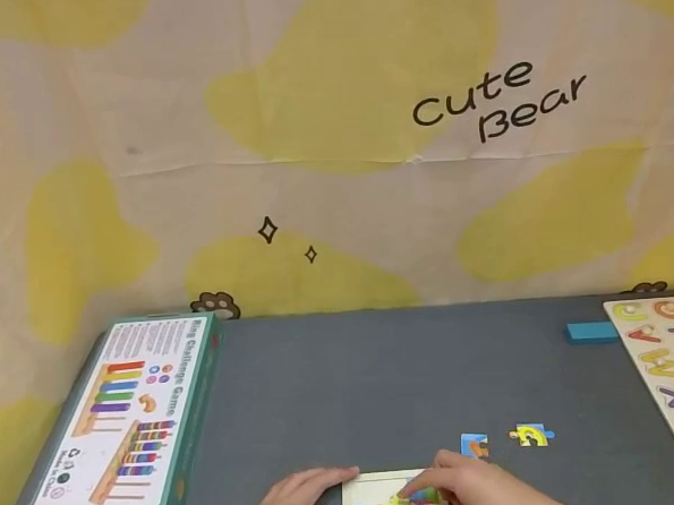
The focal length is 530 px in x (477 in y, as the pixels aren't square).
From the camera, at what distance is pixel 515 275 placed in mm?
750

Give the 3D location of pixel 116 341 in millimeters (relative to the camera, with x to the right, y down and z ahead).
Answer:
(-296, 135, 729)

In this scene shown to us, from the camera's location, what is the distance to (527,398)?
0.632m

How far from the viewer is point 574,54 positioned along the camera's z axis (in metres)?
0.556

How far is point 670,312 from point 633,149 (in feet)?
0.881

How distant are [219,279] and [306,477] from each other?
351mm

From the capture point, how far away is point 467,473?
0.477m

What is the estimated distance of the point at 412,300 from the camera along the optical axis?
0.782 metres

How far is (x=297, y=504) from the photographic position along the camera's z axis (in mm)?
499

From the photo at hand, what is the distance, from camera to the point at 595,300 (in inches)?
30.39

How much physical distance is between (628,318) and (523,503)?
1.306 feet

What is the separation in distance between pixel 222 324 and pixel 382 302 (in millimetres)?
245

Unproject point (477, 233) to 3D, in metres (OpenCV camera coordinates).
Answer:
(0.184, -0.027, 0.699)

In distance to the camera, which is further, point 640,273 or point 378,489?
point 640,273

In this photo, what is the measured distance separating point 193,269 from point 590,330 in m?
0.558

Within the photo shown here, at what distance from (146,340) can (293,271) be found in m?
0.223

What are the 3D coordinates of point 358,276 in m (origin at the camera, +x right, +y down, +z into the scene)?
(0.031, 0.039, 0.759)

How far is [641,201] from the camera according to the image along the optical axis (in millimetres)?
676

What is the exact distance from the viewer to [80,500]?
53.5 cm
